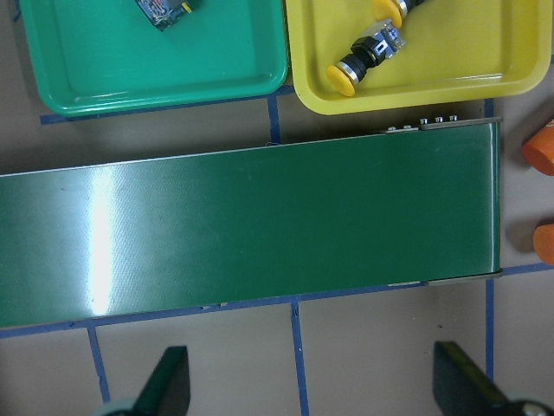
tool tip to the orange plastic cylinder @ column 537, row 151: 0.388 m
